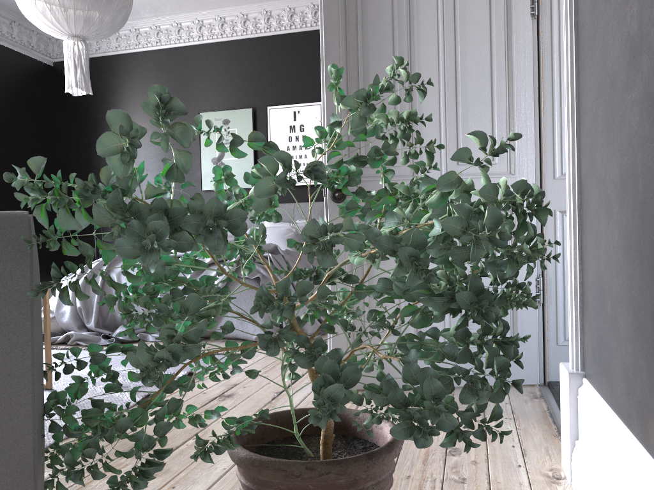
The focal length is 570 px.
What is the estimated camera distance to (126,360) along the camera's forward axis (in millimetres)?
1076

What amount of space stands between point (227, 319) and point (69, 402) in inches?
138

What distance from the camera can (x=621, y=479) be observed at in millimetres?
1210

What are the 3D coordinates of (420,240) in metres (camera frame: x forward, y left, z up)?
(0.73, -0.12, 0.02)

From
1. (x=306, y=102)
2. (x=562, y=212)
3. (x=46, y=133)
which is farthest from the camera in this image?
(x=46, y=133)

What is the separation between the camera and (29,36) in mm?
7769

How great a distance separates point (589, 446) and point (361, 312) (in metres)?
0.83

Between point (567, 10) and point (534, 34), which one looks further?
point (534, 34)

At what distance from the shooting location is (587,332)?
64.4 inches

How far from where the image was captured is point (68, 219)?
66 cm

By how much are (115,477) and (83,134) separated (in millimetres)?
8129

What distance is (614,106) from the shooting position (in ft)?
4.23

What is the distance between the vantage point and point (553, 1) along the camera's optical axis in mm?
2841

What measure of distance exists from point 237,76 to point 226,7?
89 cm

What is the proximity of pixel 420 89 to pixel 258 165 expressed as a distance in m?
0.39

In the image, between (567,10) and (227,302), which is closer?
(227,302)

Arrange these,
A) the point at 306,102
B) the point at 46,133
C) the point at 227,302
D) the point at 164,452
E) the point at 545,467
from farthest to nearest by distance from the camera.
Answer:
the point at 46,133 > the point at 306,102 > the point at 545,467 > the point at 227,302 > the point at 164,452

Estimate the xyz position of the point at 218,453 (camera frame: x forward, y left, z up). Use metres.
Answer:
(1.02, 0.19, -0.36)

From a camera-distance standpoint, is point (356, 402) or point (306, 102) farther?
point (306, 102)

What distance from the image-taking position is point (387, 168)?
286cm

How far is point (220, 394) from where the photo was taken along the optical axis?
2.87 metres

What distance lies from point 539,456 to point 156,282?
1431mm

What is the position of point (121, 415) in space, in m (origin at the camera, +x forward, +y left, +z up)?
(1.07, 0.39, -0.30)
